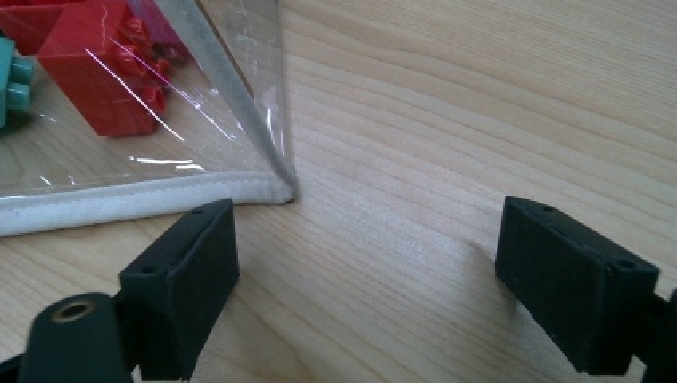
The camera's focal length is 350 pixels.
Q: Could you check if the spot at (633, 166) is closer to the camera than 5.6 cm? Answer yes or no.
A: No
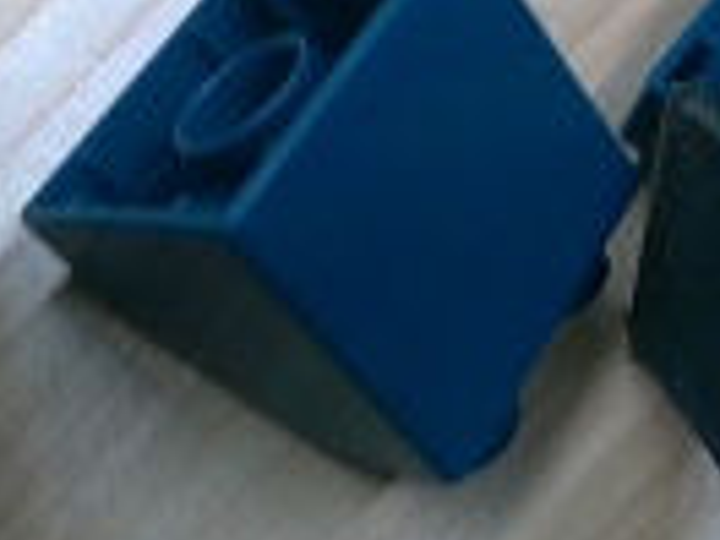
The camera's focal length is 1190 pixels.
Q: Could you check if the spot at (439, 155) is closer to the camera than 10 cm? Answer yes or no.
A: Yes
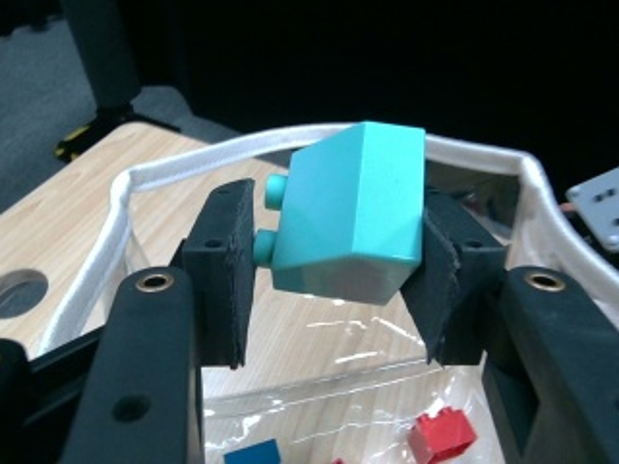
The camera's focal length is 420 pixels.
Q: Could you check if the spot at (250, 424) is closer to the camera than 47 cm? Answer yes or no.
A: Yes
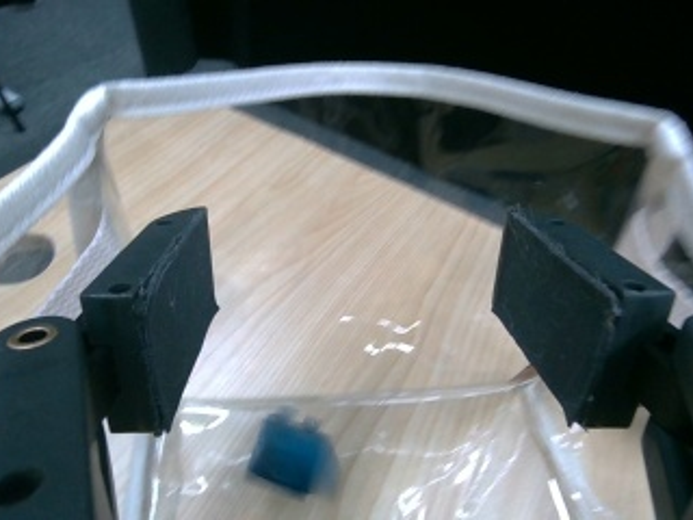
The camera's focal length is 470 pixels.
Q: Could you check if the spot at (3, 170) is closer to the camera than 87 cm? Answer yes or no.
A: No
